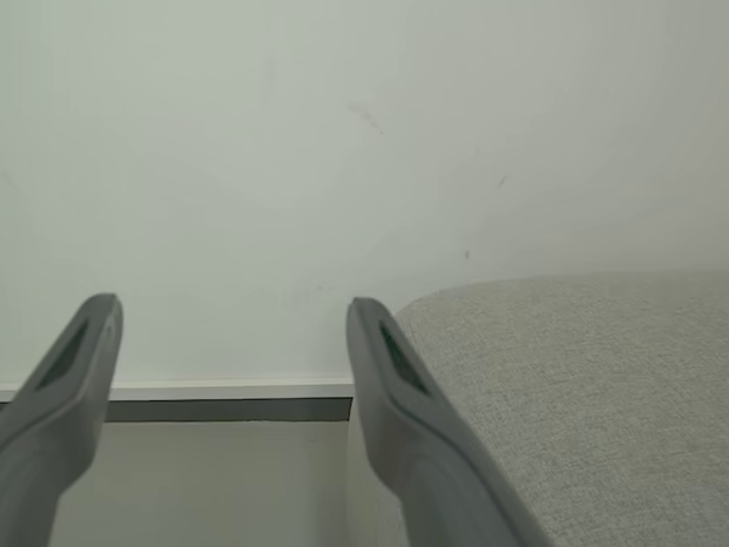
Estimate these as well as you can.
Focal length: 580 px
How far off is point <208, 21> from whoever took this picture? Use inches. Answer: approximately 23.2 in
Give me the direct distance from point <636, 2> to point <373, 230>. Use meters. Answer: approximately 0.356 m
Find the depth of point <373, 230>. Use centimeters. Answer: approximately 72.1 cm
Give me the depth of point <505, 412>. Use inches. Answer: approximately 14.1 in
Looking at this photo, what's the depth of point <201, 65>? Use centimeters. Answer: approximately 60.6 cm
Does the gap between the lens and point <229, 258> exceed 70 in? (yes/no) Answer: no
